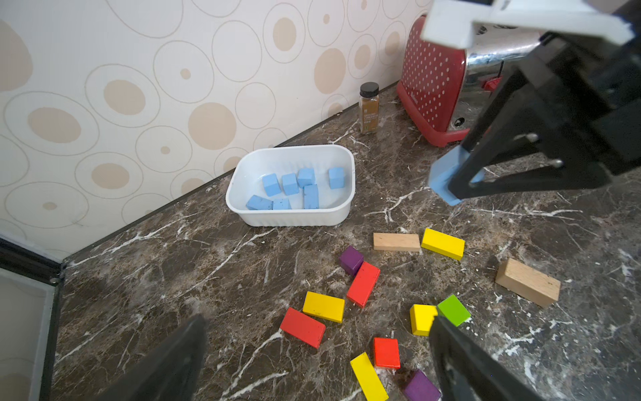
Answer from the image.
Input: The red block at (299, 324), length end to end?
Output: My estimate is 2.4 inches.
